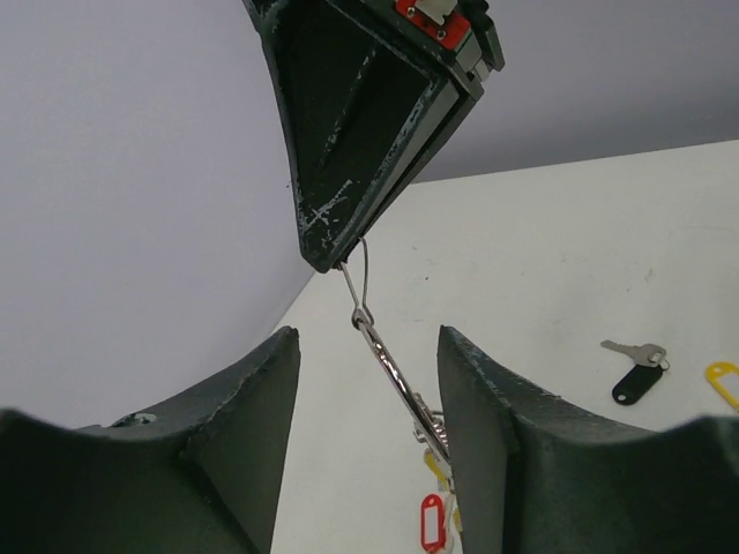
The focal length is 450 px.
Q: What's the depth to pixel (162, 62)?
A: 25.7 in
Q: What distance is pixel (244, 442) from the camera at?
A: 3.3 in
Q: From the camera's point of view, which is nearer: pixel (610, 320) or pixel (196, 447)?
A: pixel (196, 447)
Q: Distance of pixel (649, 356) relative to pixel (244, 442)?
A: 16.0 in
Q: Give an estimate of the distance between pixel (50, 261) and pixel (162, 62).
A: 12.6 in
